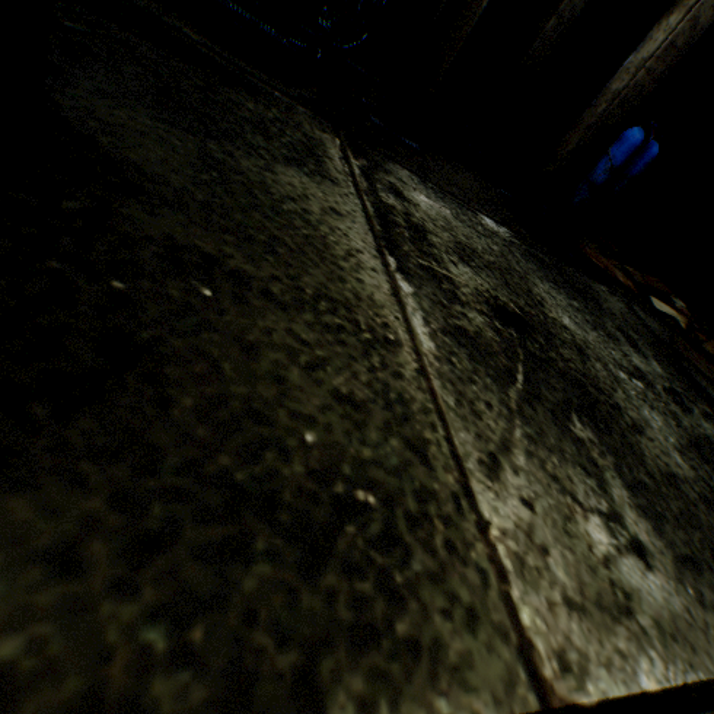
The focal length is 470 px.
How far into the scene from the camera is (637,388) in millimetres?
3627

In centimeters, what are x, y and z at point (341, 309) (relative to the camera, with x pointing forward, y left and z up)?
(204, 6, 20)

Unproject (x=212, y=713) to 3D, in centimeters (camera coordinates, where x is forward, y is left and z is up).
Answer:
(81, 26, -65)

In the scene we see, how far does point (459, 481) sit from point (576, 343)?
2388 mm

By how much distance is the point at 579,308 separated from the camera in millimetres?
4353

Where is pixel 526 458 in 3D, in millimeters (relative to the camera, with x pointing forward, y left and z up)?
(2005, -751, -444)

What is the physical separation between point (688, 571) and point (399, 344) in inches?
67.9

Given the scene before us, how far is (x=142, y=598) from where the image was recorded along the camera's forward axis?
2.91 ft

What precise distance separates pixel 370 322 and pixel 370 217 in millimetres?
1155

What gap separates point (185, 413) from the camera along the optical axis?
49.0 inches

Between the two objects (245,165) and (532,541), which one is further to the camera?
(245,165)

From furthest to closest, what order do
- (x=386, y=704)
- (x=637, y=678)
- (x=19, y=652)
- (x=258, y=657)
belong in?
(x=637, y=678) → (x=386, y=704) → (x=258, y=657) → (x=19, y=652)

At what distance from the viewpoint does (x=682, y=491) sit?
2690 millimetres

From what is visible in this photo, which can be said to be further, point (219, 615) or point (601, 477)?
point (601, 477)

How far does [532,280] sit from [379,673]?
3.71m

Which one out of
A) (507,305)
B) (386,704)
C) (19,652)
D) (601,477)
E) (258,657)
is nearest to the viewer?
(19,652)

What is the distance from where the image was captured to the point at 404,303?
2409 mm

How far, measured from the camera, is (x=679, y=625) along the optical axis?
1744mm

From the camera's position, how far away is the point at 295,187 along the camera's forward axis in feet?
8.80

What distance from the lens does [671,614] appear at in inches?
69.6

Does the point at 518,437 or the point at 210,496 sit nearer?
the point at 210,496

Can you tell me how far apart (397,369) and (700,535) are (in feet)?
6.49

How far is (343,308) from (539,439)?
112 centimetres
